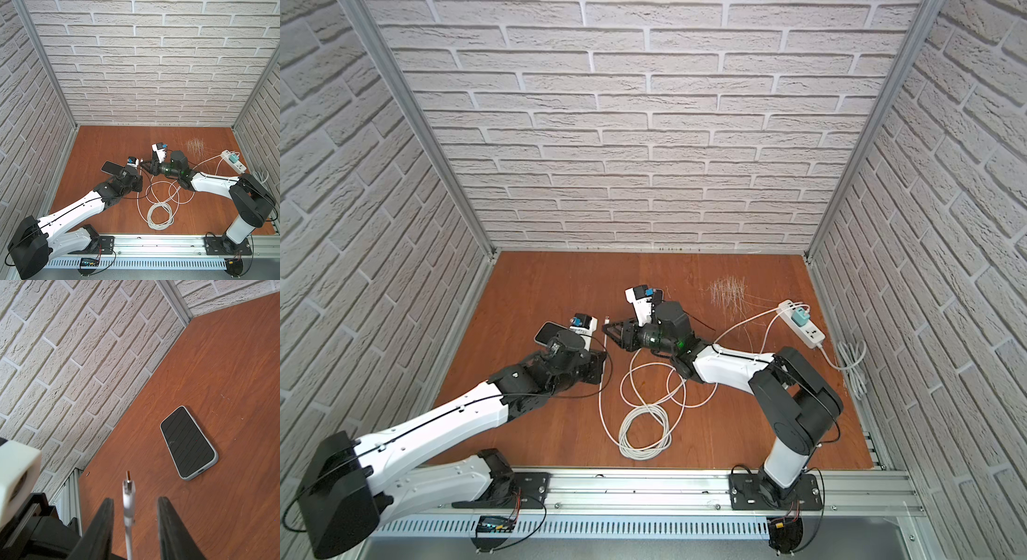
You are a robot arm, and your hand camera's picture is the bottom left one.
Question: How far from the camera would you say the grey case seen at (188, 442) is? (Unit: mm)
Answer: I'd say 306 mm.

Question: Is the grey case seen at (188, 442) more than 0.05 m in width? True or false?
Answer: true

